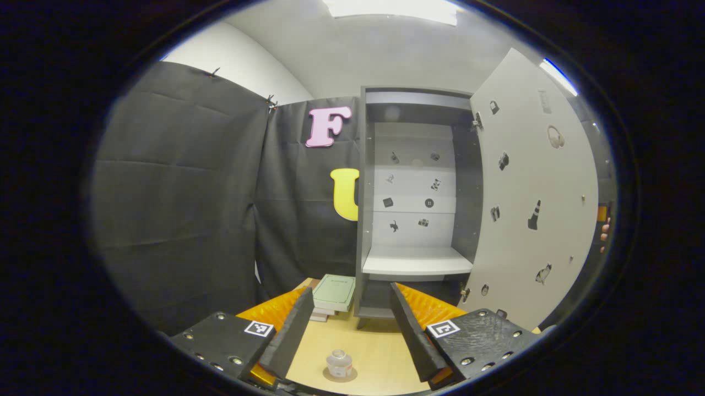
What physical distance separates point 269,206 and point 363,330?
95.4 cm

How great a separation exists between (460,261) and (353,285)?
0.51 metres

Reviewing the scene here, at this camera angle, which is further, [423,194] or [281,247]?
[281,247]

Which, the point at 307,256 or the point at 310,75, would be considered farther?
the point at 310,75

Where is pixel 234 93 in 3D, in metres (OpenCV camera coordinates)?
(-0.835, -0.868, 0.812)

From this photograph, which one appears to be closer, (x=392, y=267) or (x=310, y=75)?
(x=392, y=267)

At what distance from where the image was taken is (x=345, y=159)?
3.364ft

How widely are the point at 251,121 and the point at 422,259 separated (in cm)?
138.7

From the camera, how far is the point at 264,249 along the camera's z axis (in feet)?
3.38

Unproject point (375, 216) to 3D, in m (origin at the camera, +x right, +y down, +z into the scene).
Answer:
(0.109, 0.081, 0.779)

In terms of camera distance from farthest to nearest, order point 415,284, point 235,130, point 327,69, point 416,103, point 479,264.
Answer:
point 327,69, point 235,130, point 415,284, point 416,103, point 479,264

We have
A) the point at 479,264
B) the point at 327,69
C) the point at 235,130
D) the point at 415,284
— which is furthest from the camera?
the point at 327,69

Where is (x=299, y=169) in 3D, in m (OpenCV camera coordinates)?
(-0.320, -0.223, 1.050)

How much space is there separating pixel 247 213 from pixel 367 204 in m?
0.83

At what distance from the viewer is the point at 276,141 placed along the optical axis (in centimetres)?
106.3

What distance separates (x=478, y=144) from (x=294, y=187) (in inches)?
38.60

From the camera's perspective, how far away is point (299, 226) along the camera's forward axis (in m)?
1.03

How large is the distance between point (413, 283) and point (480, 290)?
0.41m

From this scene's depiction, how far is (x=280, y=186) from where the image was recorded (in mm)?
1038

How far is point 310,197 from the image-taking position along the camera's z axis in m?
1.02

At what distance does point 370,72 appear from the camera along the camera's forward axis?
1.94m

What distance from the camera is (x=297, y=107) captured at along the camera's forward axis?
1119mm

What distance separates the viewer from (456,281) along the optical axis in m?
0.53
